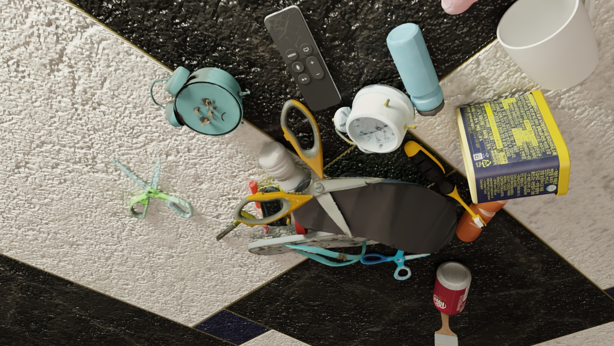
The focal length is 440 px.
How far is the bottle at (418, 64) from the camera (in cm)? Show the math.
Opposite edges: (399, 25), (435, 114)
Physical size across the view ≈ 11.9 cm
Size in pixels = √((435 − 399)² + (114 − 25)²) = 96 px
Depth = focal length × physical size ÷ size in pixels = 440 × 11.9 ÷ 96 = 54.5 cm
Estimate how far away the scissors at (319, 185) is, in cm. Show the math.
Opposite edges: (296, 100), (235, 224)
Physical size across the view ≈ 19.6 cm
Size in pixels = √((296 − 235)² + (224 − 100)²) = 138 px
Depth = focal length × physical size ÷ size in pixels = 440 × 19.6 ÷ 138 = 62.5 cm
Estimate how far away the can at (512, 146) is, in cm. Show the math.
Opposite edges: (504, 98), (524, 197)
Physical size across the view ≈ 12.8 cm
Size in pixels = √((524 − 504)² + (197 − 98)²) = 101 px
Depth = focal length × physical size ÷ size in pixels = 440 × 12.8 ÷ 101 = 55.8 cm
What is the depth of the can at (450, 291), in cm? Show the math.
Opposite edges: (452, 261), (452, 315)
Physical size across the view ≈ 10.6 cm
Size in pixels = 315 − 261 = 54 px
Depth = focal length × physical size ÷ size in pixels = 440 × 10.6 ÷ 54 = 86.4 cm
